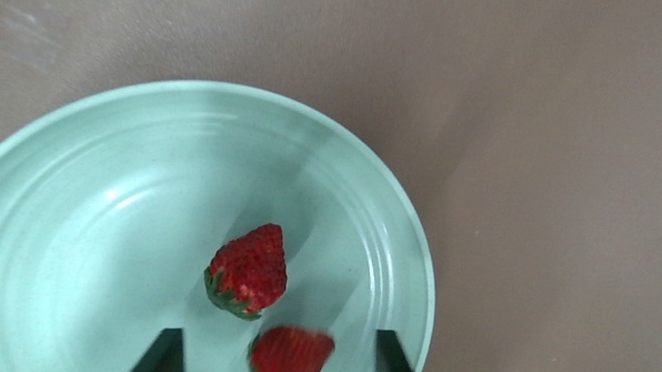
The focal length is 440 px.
1. Estimate the sideways and vertical offset of the plate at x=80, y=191 from the gripper's line of sight.
7.7 cm to the left and 5.9 cm up
2. Estimate the sideways and vertical offset of the blurred strawberry from the gripper's line of sight.
0.3 cm to the right and 1.6 cm down
3. how far forward must the claw go to be level with the blurred strawberry
2.0 cm
